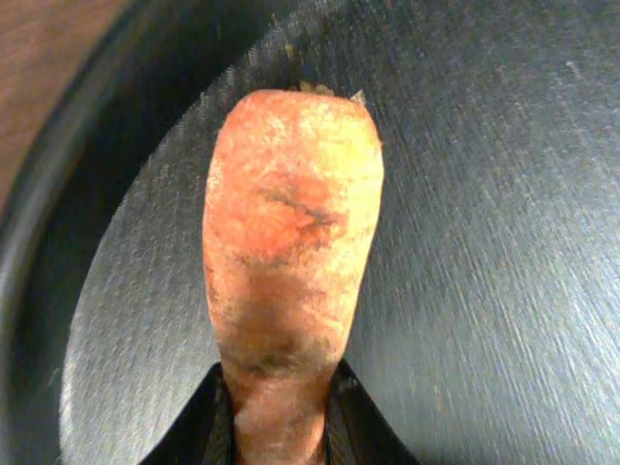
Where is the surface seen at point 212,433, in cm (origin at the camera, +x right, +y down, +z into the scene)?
(-1.5, 3.2, 6.5)

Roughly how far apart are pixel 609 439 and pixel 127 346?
131mm

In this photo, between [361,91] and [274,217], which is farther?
[361,91]

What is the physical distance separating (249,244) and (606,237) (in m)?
0.080

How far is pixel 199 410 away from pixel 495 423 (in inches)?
3.25

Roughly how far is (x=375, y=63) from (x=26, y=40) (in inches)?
3.59

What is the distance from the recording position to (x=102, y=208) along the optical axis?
10.6 cm

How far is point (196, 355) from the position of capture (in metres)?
0.118

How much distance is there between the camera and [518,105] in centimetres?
9.2

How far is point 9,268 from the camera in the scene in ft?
0.339

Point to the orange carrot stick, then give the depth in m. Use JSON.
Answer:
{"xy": [289, 246], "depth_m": 0.070}

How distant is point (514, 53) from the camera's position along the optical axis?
0.089m

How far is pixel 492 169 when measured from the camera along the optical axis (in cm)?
9.6

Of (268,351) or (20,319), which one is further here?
(20,319)

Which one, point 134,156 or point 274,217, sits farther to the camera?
point 134,156

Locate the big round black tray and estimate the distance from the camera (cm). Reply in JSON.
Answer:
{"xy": [516, 260], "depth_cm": 10.0}

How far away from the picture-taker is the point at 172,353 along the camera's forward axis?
0.391ft

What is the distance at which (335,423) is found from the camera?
0.244 ft

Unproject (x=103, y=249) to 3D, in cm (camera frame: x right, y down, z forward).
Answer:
(-5.7, 0.5, 11.2)
